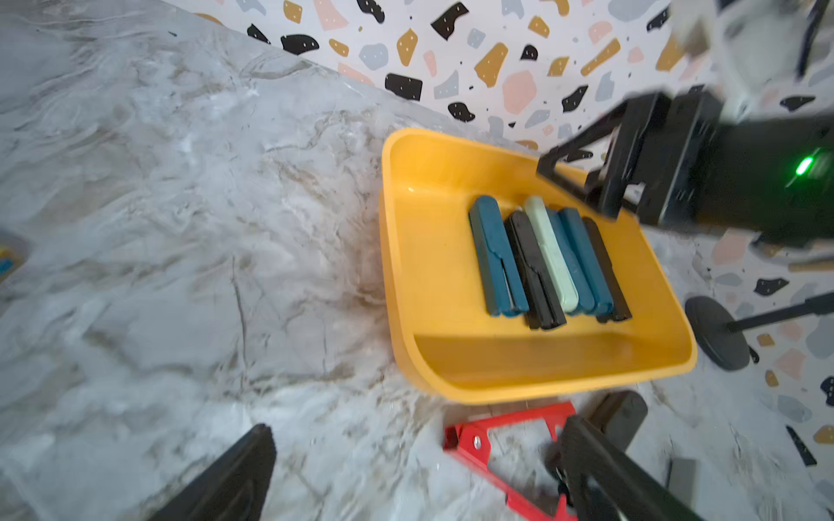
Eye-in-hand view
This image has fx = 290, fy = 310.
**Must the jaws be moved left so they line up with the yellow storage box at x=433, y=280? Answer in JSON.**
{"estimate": false}

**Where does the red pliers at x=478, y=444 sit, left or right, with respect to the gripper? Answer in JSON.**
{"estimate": "right"}

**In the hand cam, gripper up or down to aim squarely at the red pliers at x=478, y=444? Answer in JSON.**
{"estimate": "down"}

